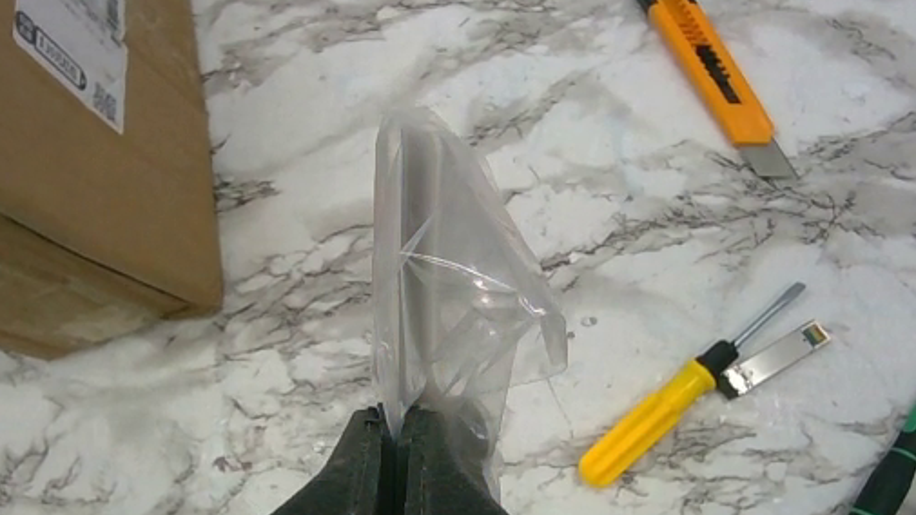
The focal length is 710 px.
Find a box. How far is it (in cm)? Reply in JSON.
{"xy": [33, 213], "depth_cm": 29.7}
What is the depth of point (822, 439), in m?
0.350
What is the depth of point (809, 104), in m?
0.389
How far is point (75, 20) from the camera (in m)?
0.341
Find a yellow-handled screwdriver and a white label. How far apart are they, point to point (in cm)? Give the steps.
Yellow-handled screwdriver: pixel (637, 432), depth ~ 35.3 cm
White label: pixel (69, 4), depth ~ 33.8 cm
Gap across the image ~ 34.6 cm
Depth gap = 35.3 - 33.8 = 1.5 cm
Distance = sqrt(gap across the image**2 + depth gap**2) = sqrt(34.6**2 + 1.5**2) = 34.6 cm
